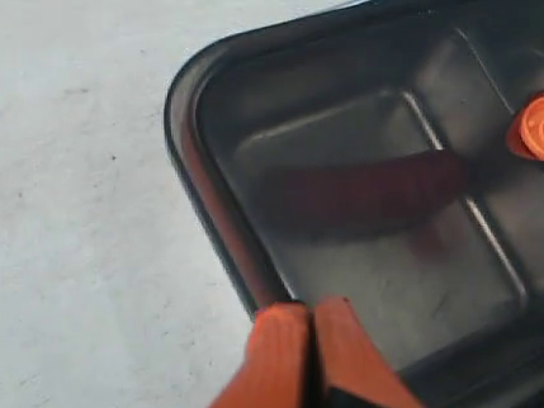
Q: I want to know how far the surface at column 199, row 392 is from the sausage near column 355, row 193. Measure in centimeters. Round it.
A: 10cm.
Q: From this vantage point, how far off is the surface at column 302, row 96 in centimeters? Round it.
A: 27cm.
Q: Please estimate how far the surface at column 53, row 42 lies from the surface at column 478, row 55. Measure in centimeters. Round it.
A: 18cm.
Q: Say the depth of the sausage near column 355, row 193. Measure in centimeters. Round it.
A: 25cm.
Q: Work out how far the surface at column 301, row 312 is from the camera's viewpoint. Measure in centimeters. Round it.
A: 11cm.
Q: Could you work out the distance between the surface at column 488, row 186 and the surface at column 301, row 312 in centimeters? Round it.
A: 19cm.
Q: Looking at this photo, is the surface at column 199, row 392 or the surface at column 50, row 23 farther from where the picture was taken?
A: The surface at column 50, row 23.
